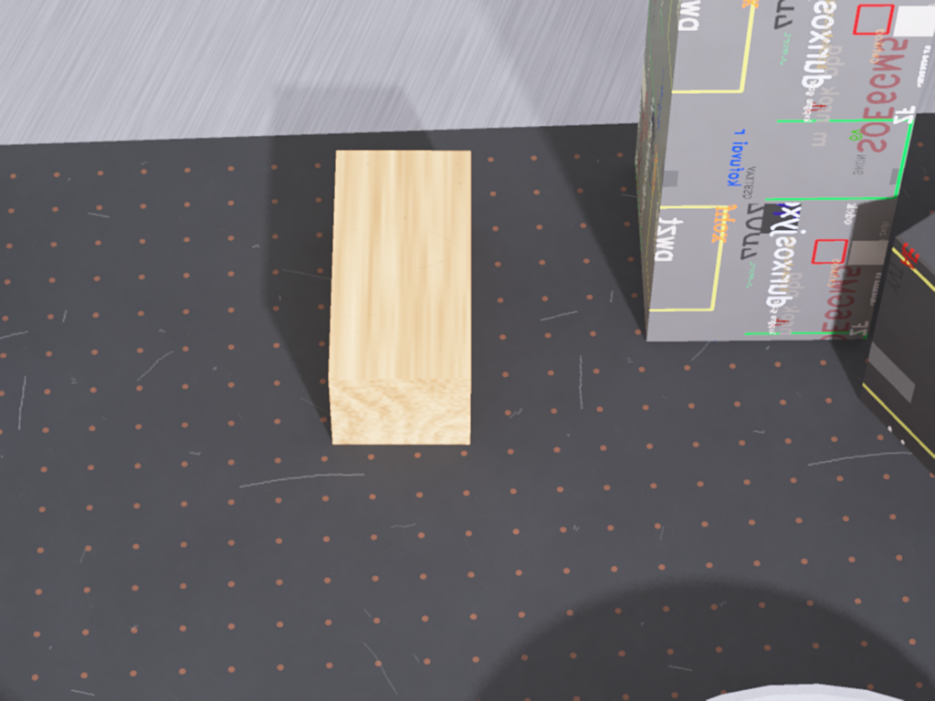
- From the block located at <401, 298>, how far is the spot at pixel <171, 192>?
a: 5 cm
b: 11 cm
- b
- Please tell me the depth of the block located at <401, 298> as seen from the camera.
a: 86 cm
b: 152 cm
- a
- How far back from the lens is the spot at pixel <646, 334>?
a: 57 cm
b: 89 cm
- b
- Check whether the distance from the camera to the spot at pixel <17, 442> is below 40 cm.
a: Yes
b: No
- b
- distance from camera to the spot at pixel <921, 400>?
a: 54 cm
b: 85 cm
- b
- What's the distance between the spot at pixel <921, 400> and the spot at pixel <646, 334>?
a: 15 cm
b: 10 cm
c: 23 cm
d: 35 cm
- b
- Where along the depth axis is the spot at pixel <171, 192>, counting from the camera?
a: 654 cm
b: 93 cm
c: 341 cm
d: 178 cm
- b
